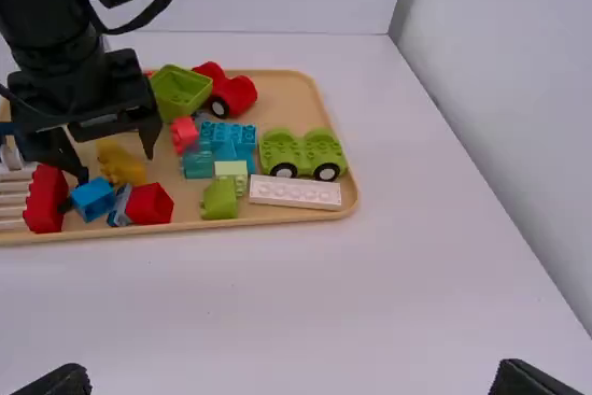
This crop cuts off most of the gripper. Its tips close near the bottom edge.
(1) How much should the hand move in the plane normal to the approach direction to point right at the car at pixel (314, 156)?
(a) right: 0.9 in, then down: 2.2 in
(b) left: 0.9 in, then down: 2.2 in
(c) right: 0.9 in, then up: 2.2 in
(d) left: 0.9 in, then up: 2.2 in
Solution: (a)
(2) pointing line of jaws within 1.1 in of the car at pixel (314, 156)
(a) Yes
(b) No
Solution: (b)
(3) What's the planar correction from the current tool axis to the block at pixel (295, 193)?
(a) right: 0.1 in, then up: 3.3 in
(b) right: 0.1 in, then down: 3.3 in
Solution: (b)
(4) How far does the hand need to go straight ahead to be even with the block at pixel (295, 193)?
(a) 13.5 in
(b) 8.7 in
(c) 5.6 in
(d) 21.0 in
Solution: (a)
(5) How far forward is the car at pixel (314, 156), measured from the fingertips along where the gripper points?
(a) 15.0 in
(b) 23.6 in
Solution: (a)
